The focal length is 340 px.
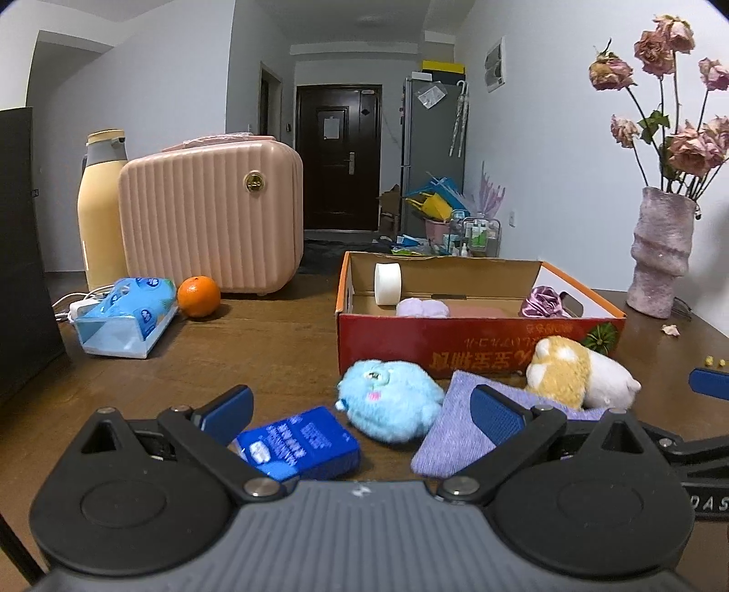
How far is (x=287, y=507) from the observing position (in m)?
0.053

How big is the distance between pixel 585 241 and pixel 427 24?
316.7 centimetres

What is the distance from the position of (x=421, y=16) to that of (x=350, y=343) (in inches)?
156.81

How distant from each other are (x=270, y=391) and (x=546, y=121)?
1.657 metres

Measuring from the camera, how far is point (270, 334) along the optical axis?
415 millimetres

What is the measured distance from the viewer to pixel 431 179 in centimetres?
284.4

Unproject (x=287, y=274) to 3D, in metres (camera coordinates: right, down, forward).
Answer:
(-0.115, -0.045, 0.511)

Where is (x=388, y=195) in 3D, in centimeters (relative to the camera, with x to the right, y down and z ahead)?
(33.6, -143.8, 433.3)

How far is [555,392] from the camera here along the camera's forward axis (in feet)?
0.776

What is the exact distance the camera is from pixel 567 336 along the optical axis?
313 millimetres

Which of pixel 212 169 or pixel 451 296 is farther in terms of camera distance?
pixel 451 296

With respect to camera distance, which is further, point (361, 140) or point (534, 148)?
point (361, 140)

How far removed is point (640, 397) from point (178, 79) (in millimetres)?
3304

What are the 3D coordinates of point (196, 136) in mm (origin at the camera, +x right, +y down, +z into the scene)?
(-1376, -1386, 2326)

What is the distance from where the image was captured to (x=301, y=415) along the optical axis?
0.799 feet

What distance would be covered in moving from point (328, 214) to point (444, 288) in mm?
4502

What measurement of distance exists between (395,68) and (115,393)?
4957 millimetres

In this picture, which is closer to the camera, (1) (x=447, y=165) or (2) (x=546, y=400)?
(2) (x=546, y=400)

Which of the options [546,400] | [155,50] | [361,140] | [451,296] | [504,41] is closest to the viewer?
[546,400]

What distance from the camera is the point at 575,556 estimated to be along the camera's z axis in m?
0.034

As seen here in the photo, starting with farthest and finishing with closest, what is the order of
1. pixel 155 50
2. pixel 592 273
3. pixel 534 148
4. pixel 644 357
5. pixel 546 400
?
1. pixel 155 50
2. pixel 534 148
3. pixel 592 273
4. pixel 644 357
5. pixel 546 400

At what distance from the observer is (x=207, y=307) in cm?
44.0

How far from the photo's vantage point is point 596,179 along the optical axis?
3.159 feet
